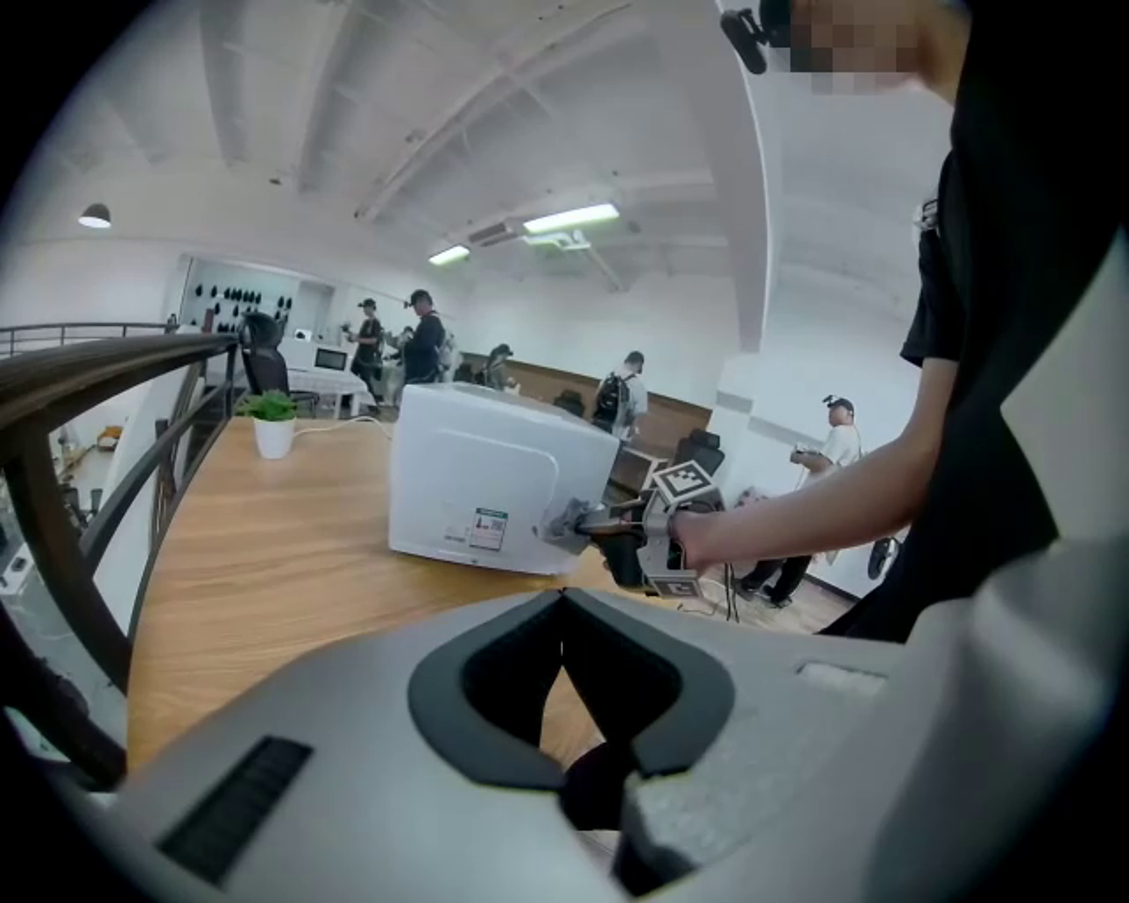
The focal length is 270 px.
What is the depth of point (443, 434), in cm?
32.8
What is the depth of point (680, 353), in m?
3.115
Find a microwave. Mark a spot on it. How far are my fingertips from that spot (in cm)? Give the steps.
Where the fingertips would meet: at (580, 575), depth ~ 11.0 cm
Microwave: at (477, 484), depth ~ 35.4 cm
Forward = object depth - fingertip depth = 35.4 - 11.0 = 24.4 cm
Right of the fingertips ~ -12.4 cm
Down from the fingertips ~ -1.0 cm
Total distance = sqrt(forward**2 + right**2 + down**2) = sqrt(24.4**2 + (-12.4)**2 + (-1.0)**2) = 27.4 cm
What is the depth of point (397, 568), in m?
0.341
